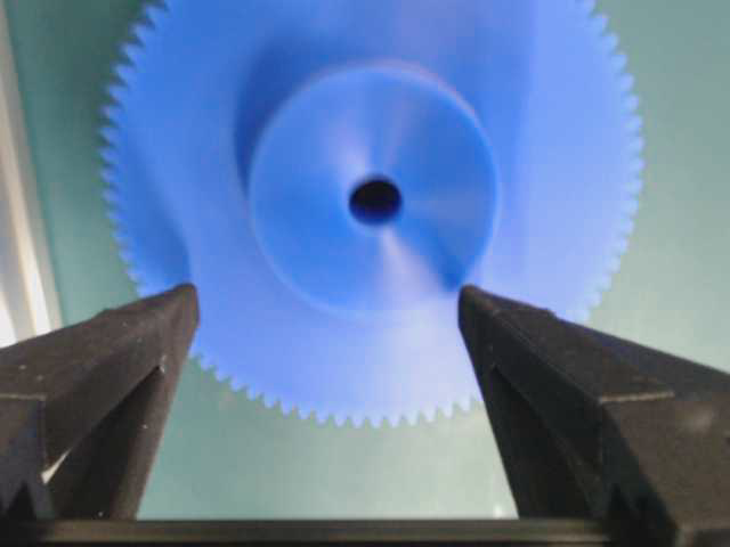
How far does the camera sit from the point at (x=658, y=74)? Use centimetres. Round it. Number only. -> 17
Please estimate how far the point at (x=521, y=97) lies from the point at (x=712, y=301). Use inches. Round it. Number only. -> 3
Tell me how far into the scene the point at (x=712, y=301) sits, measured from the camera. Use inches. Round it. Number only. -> 7
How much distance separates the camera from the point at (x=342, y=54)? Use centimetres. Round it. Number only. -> 16
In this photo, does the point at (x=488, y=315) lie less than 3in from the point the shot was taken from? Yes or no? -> No
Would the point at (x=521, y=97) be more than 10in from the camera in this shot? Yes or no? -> No
